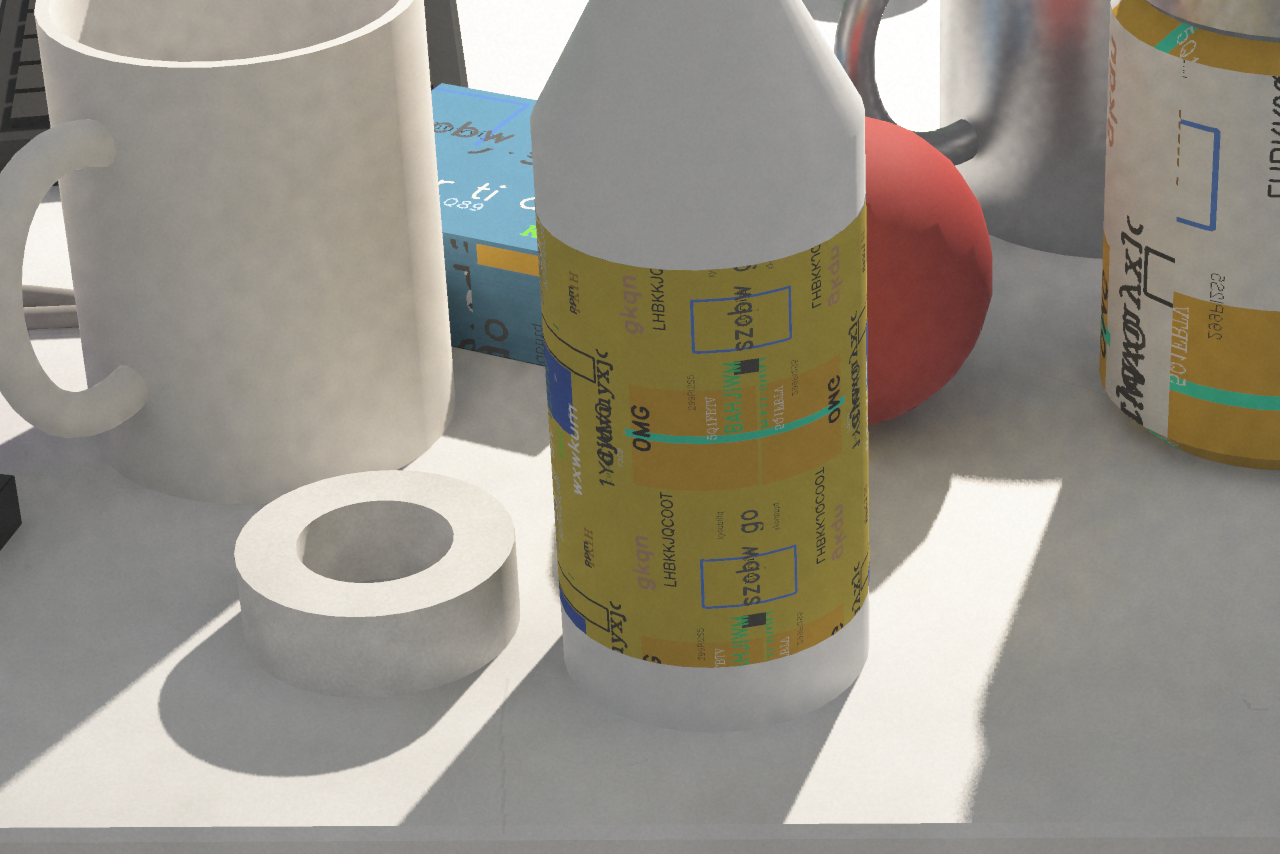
Prompt: Give me the direct distance from the mug at <237, 241> to the surface at <865, 66>.
Response: The distance is about 17.5 centimetres.

Prompt: Any idea how far the surface at <606, 612> is from the surface at <400, 113>?
Response: Estimated: 12.8 centimetres.

Prompt: Check: the mug at <237, 241> nearer than 48 centimetres to camera?
Response: No

Prompt: What's the camera depth reading for the surface at <106, 144>?
Response: Close to 68.1 centimetres.

Prompt: I wonder if the surface at <865, 66> is further away from the camera than the surface at <446, 731>.
Response: Yes

Prompt: Tell me the distance between the camera and the surface at <606, 612>.
Response: It's about 63.1 centimetres away.

Prompt: The surface at <106, 144> from the surface at <229, 844>, distance?
Response: I'd say 15.5 centimetres.

